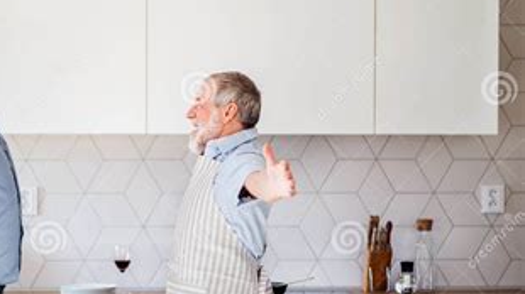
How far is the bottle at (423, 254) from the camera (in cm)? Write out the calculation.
Endpoints: (424, 217), (424, 292)
Actual size ≈ 30.1 cm
Size in the image = 292 − 217 = 75 px
Focal length ≈ 1270 px
Depth = focal length × actual size ÷ size in the image = 1270 × 30.1 ÷ 75 = 509.7 cm
